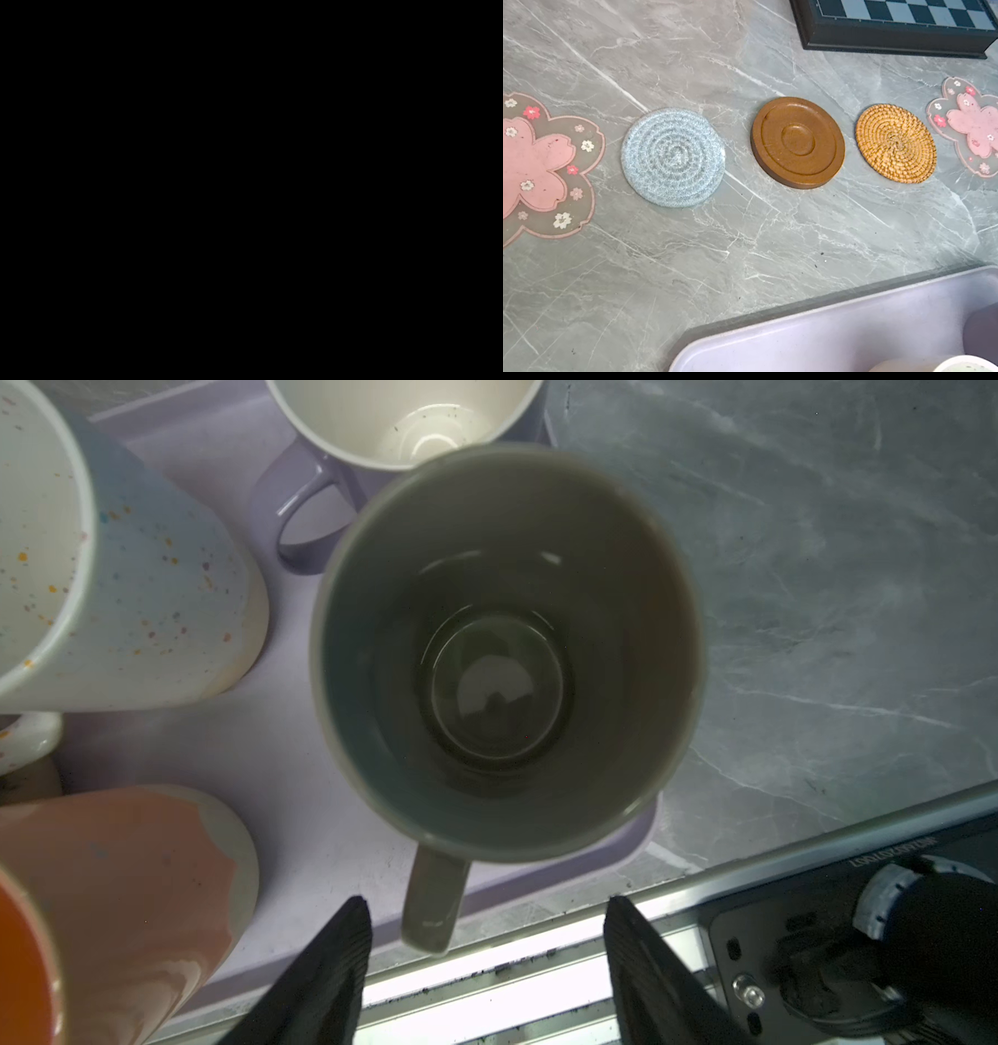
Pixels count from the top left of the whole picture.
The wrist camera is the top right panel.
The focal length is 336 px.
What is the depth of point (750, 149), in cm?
37.2
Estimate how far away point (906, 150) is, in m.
0.412
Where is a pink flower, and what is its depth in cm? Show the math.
Location: (510, 170)
Opposite edges: (503, 118), (521, 200)
Size in the image = √((521 − 503)² + (200 − 118)²) = 84 px
Real size ≈ 8.2 cm
Depth = focal length × real size / size in the image = 336 × 8.2 / 84 = 32.8 cm
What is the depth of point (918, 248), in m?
0.369
